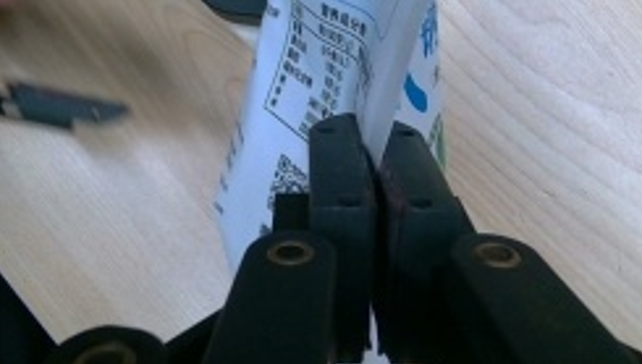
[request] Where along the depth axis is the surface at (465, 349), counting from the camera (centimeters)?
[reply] The distance from the camera to the surface at (465, 349) is 6.8 cm.
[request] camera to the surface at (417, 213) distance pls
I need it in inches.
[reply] The z-distance from the camera to the surface at (417, 213) is 3.1 in.
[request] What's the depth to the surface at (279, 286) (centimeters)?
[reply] In this image, the depth of the surface at (279, 286) is roughly 6.7 cm.
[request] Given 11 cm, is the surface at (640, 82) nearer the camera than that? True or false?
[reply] False.
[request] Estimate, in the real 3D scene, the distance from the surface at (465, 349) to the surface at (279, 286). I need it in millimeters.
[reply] distance from the surface at (465, 349) to the surface at (279, 286) is roughly 23 mm
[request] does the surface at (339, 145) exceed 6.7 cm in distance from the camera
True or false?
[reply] True.
